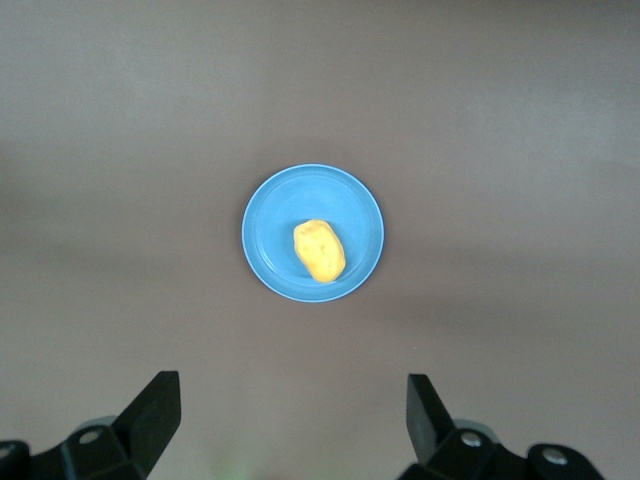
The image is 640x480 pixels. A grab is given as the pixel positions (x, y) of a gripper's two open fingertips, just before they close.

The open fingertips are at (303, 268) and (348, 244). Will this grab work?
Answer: Yes

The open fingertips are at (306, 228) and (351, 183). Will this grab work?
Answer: No

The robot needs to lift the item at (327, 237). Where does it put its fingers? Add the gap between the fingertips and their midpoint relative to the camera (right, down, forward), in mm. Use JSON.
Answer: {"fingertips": [[297, 262], [343, 231]], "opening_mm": 78, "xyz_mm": [-3, 8, 546]}

